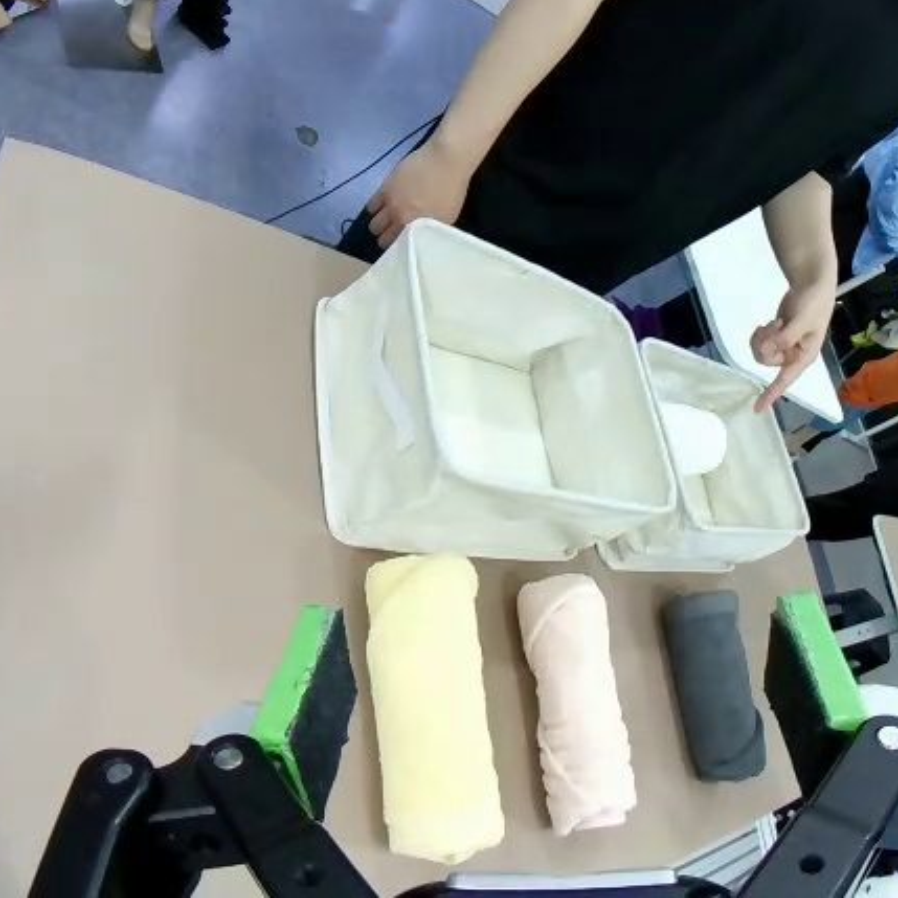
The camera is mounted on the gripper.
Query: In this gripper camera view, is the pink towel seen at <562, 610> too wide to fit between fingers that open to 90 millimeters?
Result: no
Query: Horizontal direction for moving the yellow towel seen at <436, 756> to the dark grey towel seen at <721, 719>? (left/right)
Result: right
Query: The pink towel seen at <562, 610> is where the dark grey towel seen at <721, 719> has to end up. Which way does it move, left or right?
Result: left
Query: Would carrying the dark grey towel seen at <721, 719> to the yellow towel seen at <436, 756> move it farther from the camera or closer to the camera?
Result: closer
